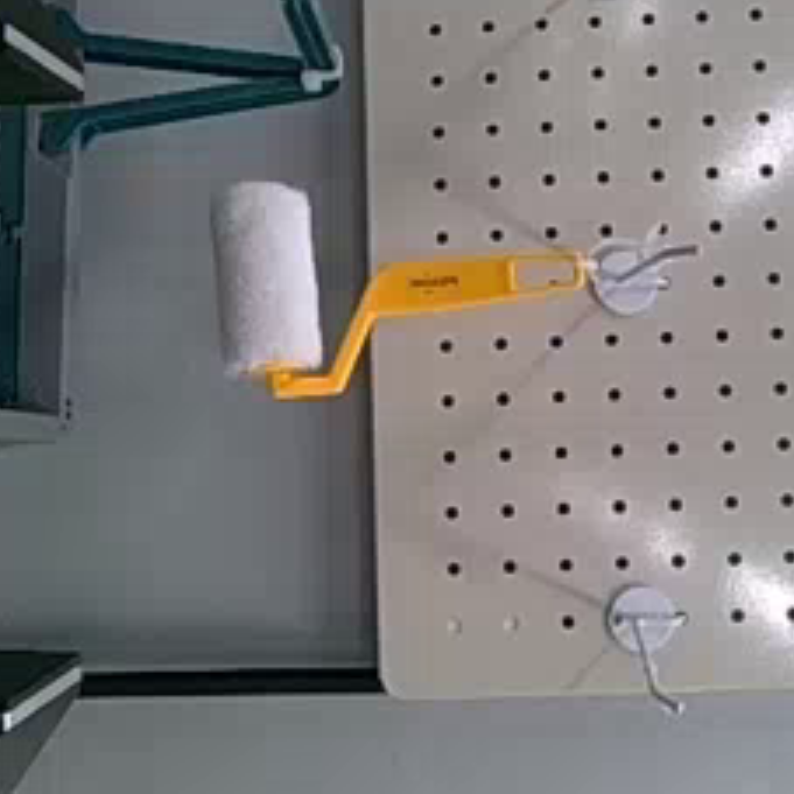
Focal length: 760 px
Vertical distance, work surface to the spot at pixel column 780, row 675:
1.3 in
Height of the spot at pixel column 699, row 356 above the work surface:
1.3 in
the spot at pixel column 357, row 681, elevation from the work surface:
0.8 in
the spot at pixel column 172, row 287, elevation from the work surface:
0.0 in
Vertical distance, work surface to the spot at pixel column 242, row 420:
0.0 in
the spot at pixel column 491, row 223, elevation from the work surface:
1.2 in
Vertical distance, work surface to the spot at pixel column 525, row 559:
1.3 in
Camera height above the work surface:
16.9 in
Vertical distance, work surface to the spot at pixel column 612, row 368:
1.3 in
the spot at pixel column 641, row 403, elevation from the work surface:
1.3 in
